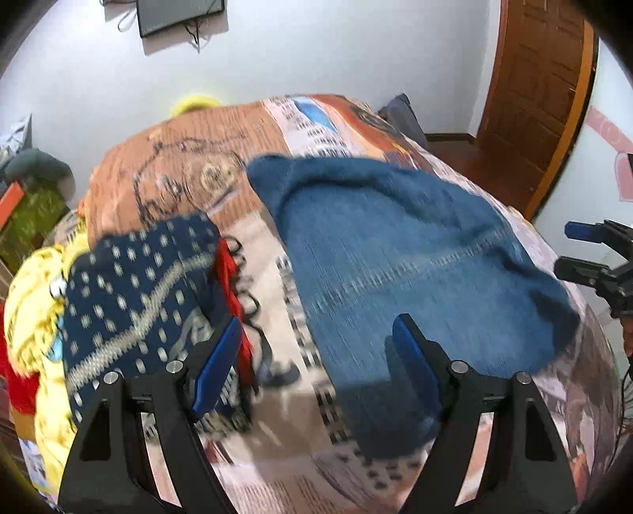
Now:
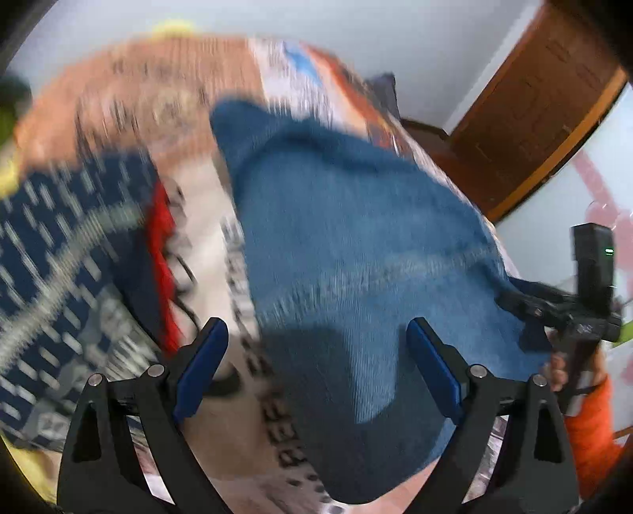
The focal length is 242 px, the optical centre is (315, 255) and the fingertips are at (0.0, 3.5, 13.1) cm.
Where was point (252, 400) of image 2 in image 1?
[308, 388]
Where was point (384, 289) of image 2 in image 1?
[397, 283]
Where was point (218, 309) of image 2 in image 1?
[279, 322]
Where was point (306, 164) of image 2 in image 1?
[325, 196]
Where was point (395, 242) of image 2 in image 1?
[405, 244]
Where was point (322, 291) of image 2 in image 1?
[345, 291]
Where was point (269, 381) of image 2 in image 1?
[320, 372]
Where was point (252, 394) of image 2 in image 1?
[308, 383]
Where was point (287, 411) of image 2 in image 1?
[337, 396]
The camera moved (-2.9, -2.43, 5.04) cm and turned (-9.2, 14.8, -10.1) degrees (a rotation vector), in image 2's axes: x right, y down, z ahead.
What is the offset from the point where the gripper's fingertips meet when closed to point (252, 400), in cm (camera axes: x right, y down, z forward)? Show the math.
Same point in image 1: (308, 388)
Lens distortion: too large to triangulate
Estimated depth ≈ 14.6 cm
Right of the camera ≈ -4.5 cm
Down from the camera ≈ 10.4 cm
Offset = (right, down, depth) - fingertips = (-4.5, 10.4, 14.6) - (0.0, 3.5, 13.1) = (-4.5, 6.9, 1.5) cm
Between the fingers? no
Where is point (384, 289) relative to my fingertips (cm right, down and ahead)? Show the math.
Same point in image 1: (397, 283)
Lens distortion: small
With the camera's turn undone = (397, 283) rotated by (9.2, -14.8, 10.1) degrees = (329, 251)
Disparity in x = 329 - 384 = -55 px
Pixels from centre = 329 - 315 = 14 px
Depth = (focal length × move right - pixels from centre × move ahead) / disparity = (242 × (-2.9) - 14 × 5.04) / (-55) = (-701.8 - 70.56) / (-55) = -772.36 / (-55) = 14.0 cm
Right of the camera = (x - centre x) × depth / focal length = (384 - 315) × 14.0 / 242 = 4.0 cm
Down from the camera = (y - centre y) × depth / focal length = (289 - 255) × 14.0 / 242 = 2.0 cm
Offset = (right, down, depth) - fingertips = (4.0, 2.0, 14.0) - (0.0, 3.5, 13.1) = (4.0, -1.5, 0.9) cm
Between the fingers? maybe
